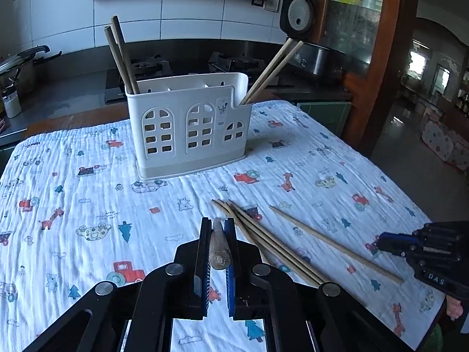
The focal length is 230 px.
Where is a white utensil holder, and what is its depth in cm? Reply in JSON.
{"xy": [189, 124], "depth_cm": 32.0}
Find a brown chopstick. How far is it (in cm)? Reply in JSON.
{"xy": [218, 246], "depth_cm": 9.5}
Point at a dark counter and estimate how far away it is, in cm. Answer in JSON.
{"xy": [43, 106], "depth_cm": 59.8}
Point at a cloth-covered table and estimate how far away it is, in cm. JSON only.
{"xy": [69, 209], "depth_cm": 28.3}
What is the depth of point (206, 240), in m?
0.101
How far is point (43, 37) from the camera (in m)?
0.694
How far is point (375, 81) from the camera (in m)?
0.865
